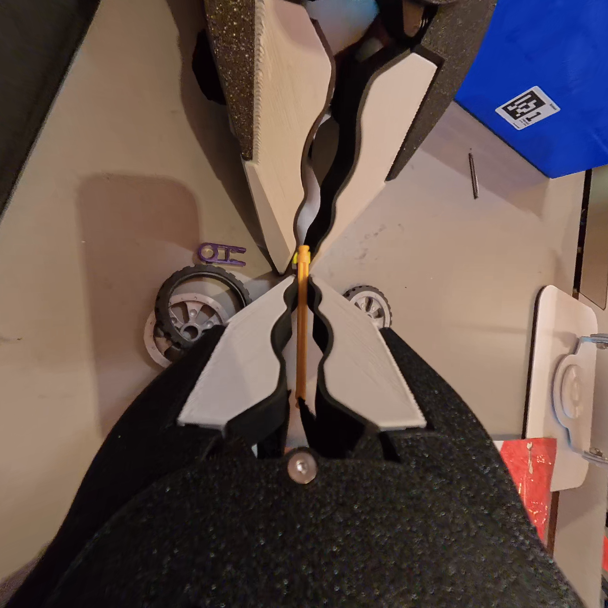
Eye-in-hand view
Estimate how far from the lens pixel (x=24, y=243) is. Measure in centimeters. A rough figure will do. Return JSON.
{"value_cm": 10}
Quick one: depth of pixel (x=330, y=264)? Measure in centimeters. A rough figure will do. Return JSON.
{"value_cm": 17}
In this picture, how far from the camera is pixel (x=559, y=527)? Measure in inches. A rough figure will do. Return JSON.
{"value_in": 12}
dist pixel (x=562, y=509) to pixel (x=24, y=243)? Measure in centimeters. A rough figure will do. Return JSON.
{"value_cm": 54}
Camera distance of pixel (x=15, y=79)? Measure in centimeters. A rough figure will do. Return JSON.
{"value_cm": 9}
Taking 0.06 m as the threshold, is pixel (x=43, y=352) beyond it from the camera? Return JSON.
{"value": true}
